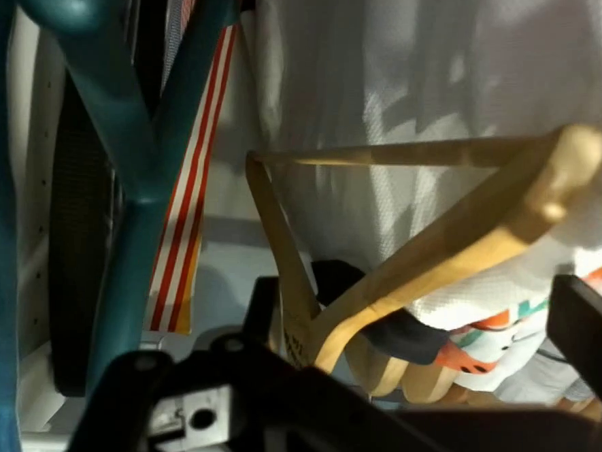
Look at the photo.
How far into the scene is point (49, 114), counting from the camera?

0.331 m

Depth-wise, how much farther is point (171, 36) than point (441, 5)?

0.178 m

Find the distance between point (595, 334) and the camera.

0.129 m

